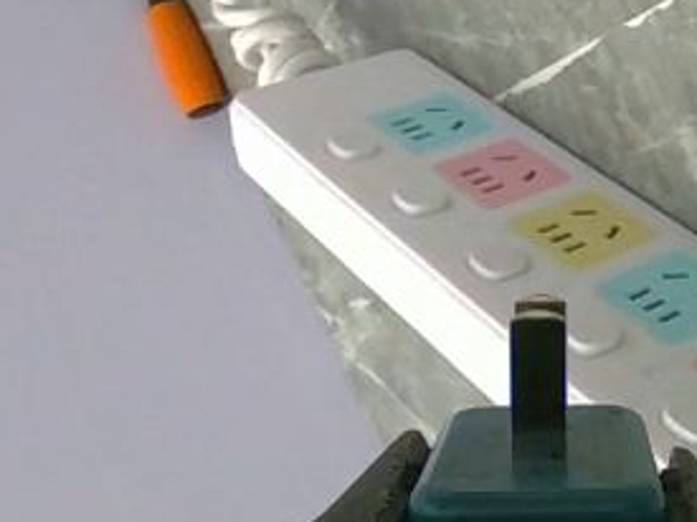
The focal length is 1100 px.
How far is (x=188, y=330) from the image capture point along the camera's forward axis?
66.6 centimetres

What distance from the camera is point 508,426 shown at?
0.433 ft

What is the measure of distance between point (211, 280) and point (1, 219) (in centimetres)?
11.3

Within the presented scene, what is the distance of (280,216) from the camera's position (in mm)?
678

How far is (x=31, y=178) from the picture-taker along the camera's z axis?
650 mm

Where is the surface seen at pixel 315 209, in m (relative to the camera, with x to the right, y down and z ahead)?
(-0.009, -0.017, 0.378)

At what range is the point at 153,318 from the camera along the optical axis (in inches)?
26.02

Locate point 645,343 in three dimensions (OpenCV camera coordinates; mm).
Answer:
(78, 21, 280)

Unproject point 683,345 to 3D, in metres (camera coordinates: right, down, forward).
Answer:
(0.088, 0.022, 0.277)

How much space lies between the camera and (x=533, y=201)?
1.123ft

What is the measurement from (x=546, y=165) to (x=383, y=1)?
0.128m

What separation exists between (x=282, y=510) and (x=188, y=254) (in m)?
0.160

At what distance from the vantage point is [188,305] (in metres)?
0.667

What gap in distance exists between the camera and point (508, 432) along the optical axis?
0.428ft

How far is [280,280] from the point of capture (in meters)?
0.686
